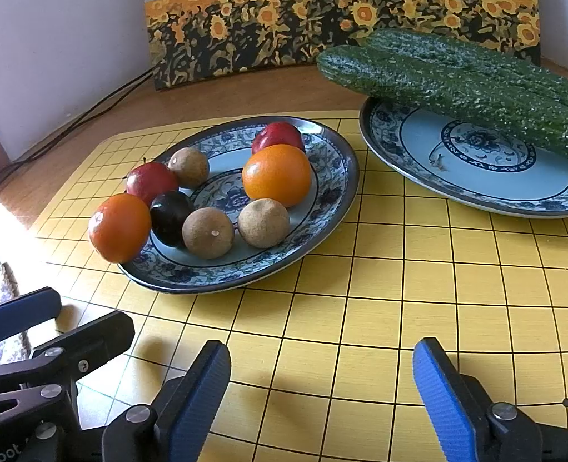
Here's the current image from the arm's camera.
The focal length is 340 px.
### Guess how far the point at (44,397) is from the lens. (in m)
0.069m.

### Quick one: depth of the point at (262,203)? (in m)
0.154m.

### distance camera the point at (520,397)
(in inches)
3.7in.

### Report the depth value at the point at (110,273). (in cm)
18.3cm.

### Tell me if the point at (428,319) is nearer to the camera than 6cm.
No.

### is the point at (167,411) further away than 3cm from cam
Yes.

